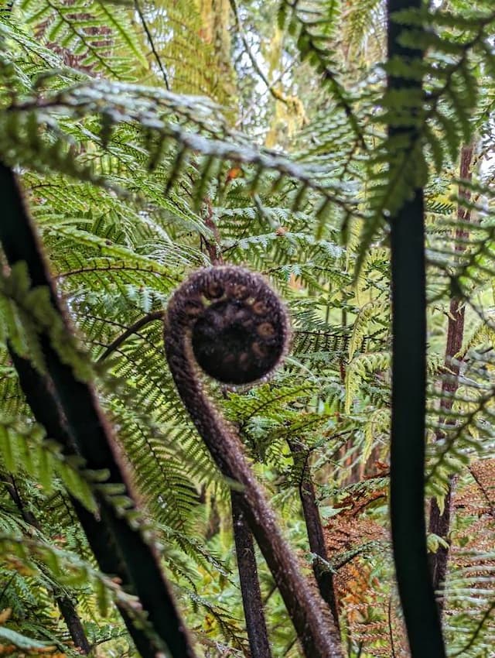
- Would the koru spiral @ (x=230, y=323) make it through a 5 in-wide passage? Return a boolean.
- true
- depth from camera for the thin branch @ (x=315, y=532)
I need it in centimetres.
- ~117.3 cm
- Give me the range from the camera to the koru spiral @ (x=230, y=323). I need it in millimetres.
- ~738 mm
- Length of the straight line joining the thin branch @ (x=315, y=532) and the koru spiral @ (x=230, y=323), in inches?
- ~19.8 in
